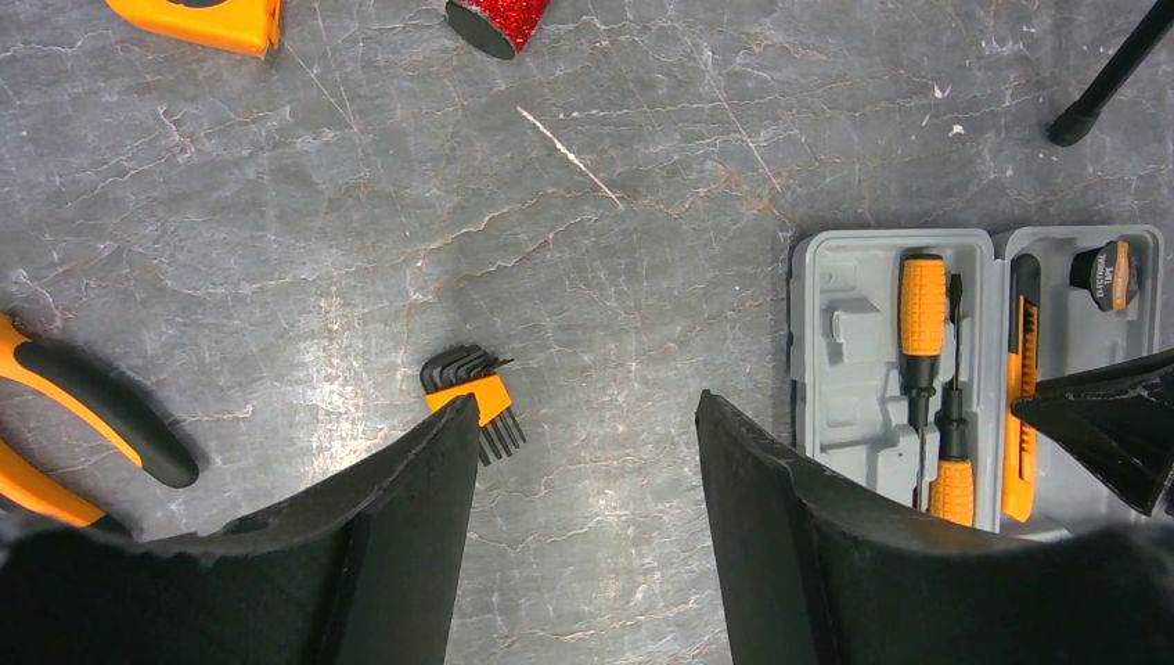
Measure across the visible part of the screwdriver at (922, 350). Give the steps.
Physical size ~ 13.0 cm
Edges: (922, 254), (922, 482)
Apparent size = 482 - 254 = 228 px
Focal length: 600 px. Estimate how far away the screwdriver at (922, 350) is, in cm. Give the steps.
Depth = focal length * physical size / apparent size = 600 * 13.0 / 228 = 34.2 cm
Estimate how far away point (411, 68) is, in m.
0.27
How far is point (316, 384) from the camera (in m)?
0.27
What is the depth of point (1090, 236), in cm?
35.4
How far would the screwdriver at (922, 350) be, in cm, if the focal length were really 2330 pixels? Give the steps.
Depth = focal length * physical size / apparent size = 2330 * 13.0 / 228 = 132.9 cm
